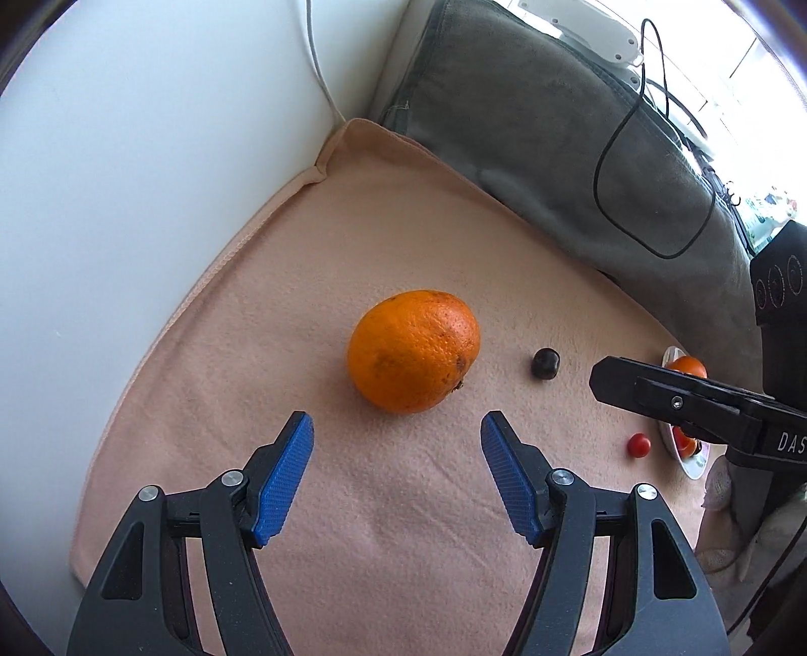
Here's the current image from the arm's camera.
> What would you say the width of the orange is? Tell me briefly.
About 6.8 cm.
> What is the direct line distance between the peach blanket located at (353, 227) and the orange located at (414, 351)? Tell me briefly.
It's about 13.7 cm.
> Estimate the distance between the camera and the orange. Tell me briefly.
13.5 cm, roughly.
